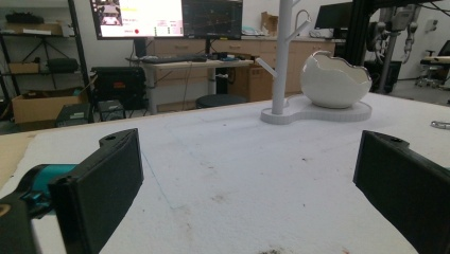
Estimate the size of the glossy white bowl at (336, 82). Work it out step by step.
Real size ~ 12.2 cm
Opposite edges: (303, 69), (362, 97)
Size in pixels = sqrt((362 - 303)**2 + (97 - 69)**2) = 65 px
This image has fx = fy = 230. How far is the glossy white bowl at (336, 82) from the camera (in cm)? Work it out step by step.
Distance from the camera = focal length * real size / size in pixels = 230 * 12.2 / 65 = 43.2 cm
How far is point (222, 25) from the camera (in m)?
1.878
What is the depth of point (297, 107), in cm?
46.3
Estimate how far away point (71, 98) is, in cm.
222.2
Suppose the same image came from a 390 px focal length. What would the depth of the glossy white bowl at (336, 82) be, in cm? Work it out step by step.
Distance from the camera = focal length * real size / size in pixels = 390 * 12.2 / 65 = 73.2 cm
